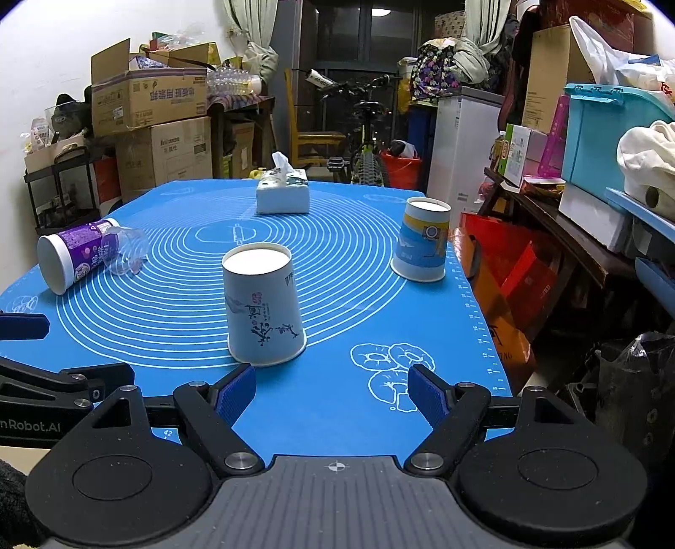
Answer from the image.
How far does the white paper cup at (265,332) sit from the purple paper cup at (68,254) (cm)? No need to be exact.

Around 28 centimeters.

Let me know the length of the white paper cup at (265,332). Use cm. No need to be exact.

Around 9 centimeters.

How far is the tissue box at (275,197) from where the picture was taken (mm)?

Around 495 millimeters.

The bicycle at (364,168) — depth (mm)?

Around 857 millimeters.

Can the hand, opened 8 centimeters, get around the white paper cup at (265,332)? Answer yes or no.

Yes.

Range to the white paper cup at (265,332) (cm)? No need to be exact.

Around 22 centimeters.

